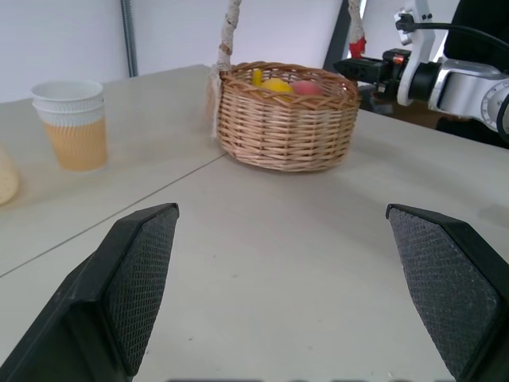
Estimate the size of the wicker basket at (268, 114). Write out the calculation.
Physical size ≈ 18.1 cm
Edges: (219, 109), (353, 125)
Apparent size = √((353 − 219)² + (125 − 109)²) = 135 px
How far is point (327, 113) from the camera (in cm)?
38.0
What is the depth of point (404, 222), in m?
0.094
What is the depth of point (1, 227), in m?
0.304
